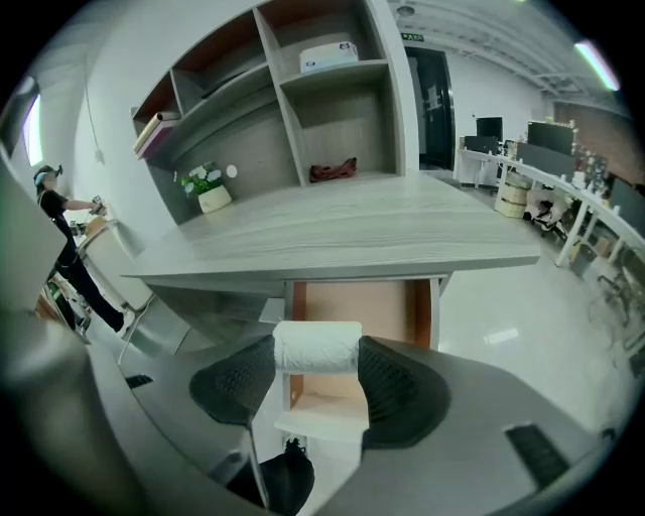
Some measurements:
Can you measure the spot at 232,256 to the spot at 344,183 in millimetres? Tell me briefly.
Roughly 275 mm.
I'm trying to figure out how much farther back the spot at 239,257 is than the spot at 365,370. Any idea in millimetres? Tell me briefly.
Roughly 60 mm farther from the camera.
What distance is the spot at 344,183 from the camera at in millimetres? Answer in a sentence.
Its depth is about 312 mm.
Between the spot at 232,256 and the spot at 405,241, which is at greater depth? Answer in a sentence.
The spot at 232,256, it's more distant.
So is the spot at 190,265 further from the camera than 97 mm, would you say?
Yes.
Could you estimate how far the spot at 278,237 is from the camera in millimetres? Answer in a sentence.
The depth is 155 mm.
